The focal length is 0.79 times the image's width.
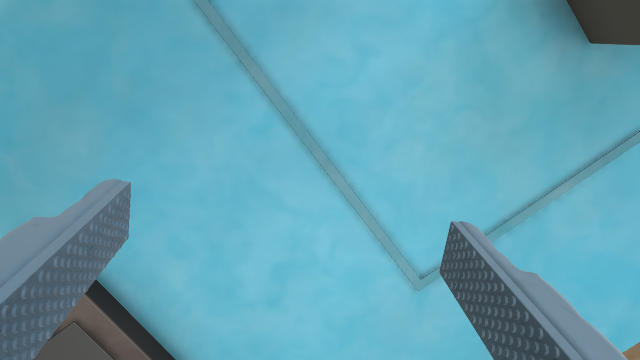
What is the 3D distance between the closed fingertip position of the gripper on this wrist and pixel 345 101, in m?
0.193

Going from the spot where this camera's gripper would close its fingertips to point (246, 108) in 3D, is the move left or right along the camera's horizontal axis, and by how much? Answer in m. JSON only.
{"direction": "left", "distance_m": 0.043}

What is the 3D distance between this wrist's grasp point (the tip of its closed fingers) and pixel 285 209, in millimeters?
196

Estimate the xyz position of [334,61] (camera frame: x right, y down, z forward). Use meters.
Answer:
(0.011, -0.087, 0.372)

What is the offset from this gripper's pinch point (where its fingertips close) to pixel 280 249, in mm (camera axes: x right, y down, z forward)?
(-21, 36, 204)

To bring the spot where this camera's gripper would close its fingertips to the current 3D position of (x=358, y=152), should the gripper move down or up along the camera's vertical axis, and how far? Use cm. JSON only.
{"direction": "up", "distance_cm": 4.1}

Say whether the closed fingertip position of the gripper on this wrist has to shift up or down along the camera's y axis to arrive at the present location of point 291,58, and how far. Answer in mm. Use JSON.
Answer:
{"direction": "up", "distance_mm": 108}

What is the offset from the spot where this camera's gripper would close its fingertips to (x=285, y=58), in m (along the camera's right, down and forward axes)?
(-0.014, -0.108, 0.163)

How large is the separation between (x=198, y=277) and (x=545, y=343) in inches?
12.82

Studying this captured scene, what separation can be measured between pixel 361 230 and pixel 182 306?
161 mm

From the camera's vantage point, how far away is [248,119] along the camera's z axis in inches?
14.99

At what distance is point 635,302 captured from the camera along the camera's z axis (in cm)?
44.5

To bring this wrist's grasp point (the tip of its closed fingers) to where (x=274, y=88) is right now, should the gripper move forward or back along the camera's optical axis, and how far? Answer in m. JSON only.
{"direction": "forward", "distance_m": 0.165}

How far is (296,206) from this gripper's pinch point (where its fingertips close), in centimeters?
19.5

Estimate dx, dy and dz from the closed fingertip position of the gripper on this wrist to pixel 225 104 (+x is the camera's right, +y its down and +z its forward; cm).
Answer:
(-5.9, -7.6, 17.0)

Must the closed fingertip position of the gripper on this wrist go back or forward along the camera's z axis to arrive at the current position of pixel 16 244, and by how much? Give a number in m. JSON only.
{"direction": "back", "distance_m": 0.074}

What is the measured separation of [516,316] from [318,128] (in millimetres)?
258

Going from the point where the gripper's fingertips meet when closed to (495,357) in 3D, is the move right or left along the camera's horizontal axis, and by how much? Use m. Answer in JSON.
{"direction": "right", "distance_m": 0.066}

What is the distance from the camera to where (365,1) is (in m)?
0.362

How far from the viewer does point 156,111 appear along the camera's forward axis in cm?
37.5
